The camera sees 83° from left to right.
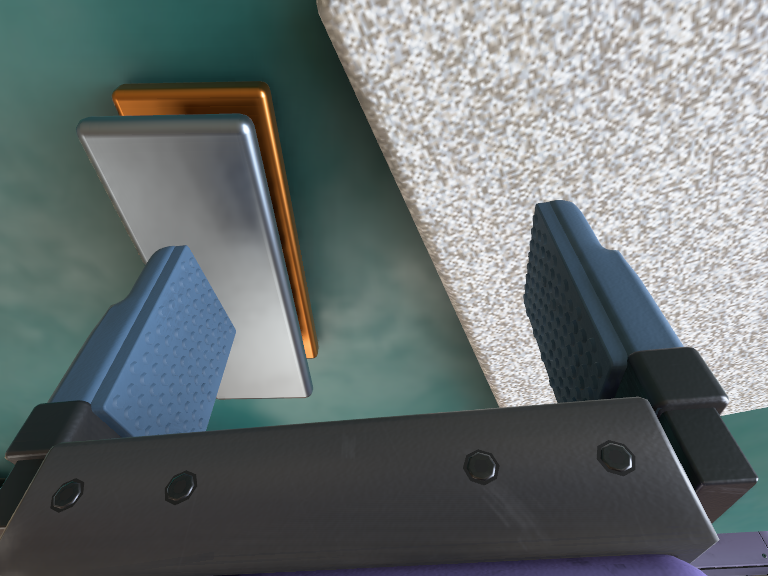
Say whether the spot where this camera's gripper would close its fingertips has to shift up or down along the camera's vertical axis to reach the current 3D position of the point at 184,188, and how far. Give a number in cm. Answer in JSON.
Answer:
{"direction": "up", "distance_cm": 2.6}

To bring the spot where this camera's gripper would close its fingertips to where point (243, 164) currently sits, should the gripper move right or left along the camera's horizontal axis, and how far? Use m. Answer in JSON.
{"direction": "left", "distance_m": 0.036}

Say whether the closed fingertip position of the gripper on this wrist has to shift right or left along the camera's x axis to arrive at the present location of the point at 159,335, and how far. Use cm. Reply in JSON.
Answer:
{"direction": "left", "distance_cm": 4.9}

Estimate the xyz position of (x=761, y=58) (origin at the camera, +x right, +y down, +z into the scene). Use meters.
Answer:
(0.112, -0.068, 0.130)

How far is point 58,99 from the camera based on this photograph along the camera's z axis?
0.484 feet

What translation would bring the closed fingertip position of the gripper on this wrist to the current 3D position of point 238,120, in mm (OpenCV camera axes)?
(-35, -42, -10)

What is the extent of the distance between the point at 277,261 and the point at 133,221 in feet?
0.153

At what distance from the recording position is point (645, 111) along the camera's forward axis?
0.140 metres

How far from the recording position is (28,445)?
7.9cm

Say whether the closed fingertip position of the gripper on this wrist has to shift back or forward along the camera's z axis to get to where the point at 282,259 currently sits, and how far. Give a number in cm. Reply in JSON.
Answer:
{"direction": "forward", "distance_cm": 2.6}

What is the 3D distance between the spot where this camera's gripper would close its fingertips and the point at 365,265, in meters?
0.069

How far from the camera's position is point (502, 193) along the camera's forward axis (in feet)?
0.527

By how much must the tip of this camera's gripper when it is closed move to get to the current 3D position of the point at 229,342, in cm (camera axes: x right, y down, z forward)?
(-4.5, 2.2, 1.1)

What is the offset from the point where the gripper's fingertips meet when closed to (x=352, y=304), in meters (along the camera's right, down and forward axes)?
(-0.010, 0.012, 0.087)

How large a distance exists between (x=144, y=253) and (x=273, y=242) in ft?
0.147

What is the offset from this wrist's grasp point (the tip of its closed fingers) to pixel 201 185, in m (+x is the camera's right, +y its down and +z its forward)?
(-0.050, -0.027, 0.001)

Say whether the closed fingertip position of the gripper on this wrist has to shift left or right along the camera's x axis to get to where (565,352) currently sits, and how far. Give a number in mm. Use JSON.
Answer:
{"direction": "right", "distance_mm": 47}

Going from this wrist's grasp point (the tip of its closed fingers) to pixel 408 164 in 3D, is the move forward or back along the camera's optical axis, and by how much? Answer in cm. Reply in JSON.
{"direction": "forward", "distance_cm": 2.1}

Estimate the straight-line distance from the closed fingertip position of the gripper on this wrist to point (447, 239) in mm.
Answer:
56

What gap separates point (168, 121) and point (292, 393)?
5.24 inches
